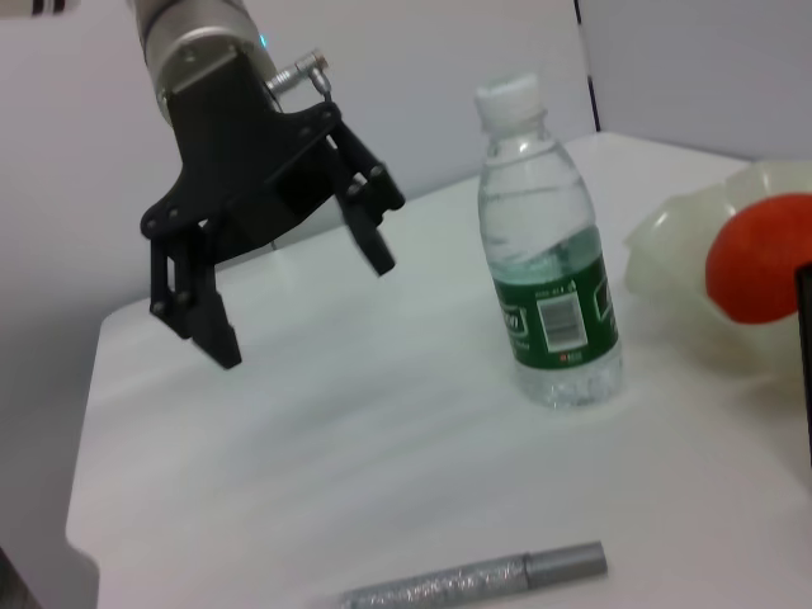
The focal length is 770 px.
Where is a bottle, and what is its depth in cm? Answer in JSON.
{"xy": [537, 212], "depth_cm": 37.5}
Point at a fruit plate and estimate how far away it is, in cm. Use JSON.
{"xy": [669, 246], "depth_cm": 48.2}
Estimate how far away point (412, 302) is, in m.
0.617
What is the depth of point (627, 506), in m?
0.345
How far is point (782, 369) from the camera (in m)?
0.390
